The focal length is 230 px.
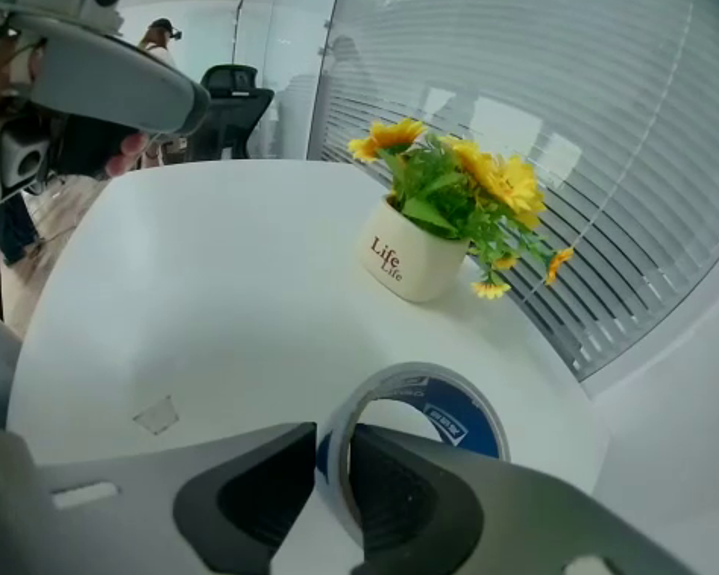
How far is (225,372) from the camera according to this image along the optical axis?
0.467 ft

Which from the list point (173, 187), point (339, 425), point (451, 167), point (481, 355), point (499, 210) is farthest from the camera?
point (173, 187)

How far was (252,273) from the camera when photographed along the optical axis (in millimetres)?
220

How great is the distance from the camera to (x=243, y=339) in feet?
0.545

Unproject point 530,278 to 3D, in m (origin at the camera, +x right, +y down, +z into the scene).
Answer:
(0.278, -0.020, 0.335)

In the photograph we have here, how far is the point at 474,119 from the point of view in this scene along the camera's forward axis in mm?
352

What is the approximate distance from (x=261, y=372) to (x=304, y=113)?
3.696 feet

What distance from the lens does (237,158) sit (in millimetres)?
1304

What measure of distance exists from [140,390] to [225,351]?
7.1cm

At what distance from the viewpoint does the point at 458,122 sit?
0.377 metres

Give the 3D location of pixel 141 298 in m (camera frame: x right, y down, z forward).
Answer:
(-0.202, 0.005, 0.159)

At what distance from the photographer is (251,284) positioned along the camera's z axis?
20.9 cm

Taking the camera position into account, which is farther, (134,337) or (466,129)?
(466,129)

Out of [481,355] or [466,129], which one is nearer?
[481,355]

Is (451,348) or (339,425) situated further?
(451,348)

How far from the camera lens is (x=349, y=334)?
20.0 cm

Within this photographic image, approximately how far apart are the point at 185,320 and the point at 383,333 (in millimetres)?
177

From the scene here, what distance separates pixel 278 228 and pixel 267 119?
1.547 m

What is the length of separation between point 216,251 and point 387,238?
0.190 meters

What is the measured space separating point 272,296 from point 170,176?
0.389 meters

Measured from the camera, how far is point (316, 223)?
12.67 inches

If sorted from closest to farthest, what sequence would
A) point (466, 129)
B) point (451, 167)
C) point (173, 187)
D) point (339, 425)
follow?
point (339, 425), point (451, 167), point (173, 187), point (466, 129)

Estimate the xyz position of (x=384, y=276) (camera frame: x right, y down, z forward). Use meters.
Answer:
(0.028, -0.012, 0.252)
